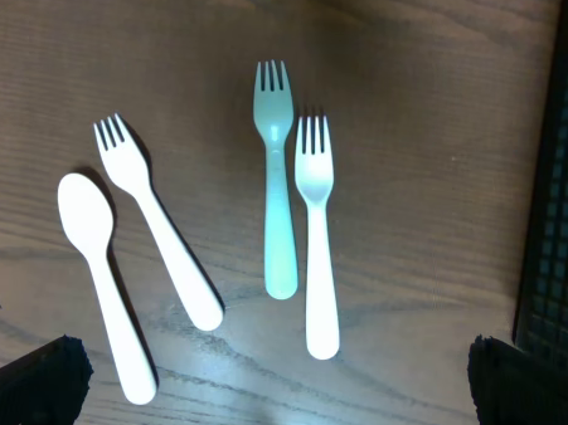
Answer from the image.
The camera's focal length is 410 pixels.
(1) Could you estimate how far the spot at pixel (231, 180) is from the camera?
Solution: Approximately 27.7 centimetres.
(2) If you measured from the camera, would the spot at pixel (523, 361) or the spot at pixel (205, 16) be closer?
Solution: The spot at pixel (523, 361).
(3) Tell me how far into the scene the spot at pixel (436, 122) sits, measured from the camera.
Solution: Approximately 28.2 centimetres.
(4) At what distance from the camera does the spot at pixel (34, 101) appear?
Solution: Approximately 27.2 centimetres.
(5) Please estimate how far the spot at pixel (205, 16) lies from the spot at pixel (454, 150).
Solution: Approximately 19.2 centimetres.
